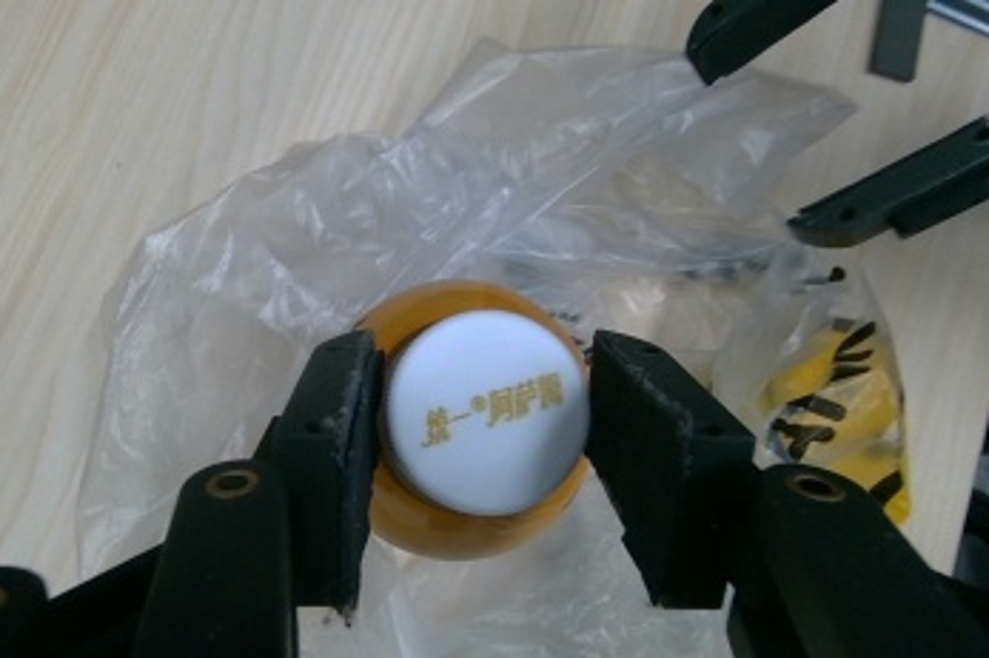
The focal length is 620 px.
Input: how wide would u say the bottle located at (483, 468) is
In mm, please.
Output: Around 30 millimetres.
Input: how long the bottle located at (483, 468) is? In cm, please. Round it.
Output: Around 5 centimetres.
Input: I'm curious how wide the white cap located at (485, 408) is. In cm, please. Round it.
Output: Around 3 centimetres.
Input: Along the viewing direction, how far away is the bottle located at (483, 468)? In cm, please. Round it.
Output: Around 9 centimetres.
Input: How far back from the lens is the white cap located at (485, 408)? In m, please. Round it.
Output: Around 0.09 metres.
